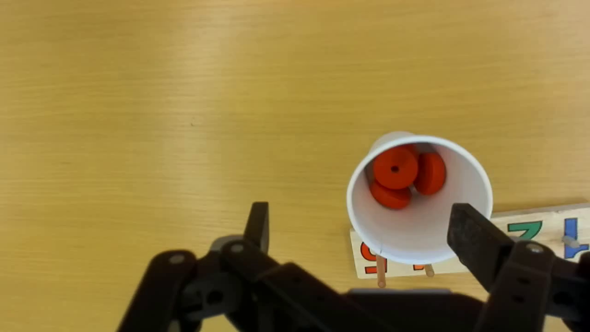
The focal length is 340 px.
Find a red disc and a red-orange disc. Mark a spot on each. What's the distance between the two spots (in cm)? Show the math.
Red disc: pixel (396, 162), depth ≈ 28.6 cm
Red-orange disc: pixel (431, 178), depth ≈ 27.3 cm
Offset in the image plane ≈ 2.8 cm
Depth offset = 28.6 − 27.3 = 1.3 cm
Total distance = √(offset in the image plane² + depth offset²) = √(2.8² + 1.3²) = 3.1 cm
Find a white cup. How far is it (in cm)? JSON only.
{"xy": [402, 233], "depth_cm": 25.6}
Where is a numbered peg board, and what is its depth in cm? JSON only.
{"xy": [541, 225], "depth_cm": 30.2}
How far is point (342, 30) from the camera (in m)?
0.295
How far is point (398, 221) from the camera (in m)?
0.274
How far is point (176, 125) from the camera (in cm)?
35.2
